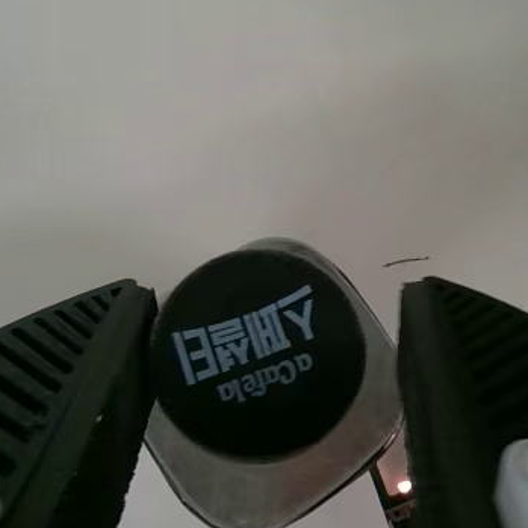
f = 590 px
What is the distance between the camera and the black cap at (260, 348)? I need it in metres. 0.105
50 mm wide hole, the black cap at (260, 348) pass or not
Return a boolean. True
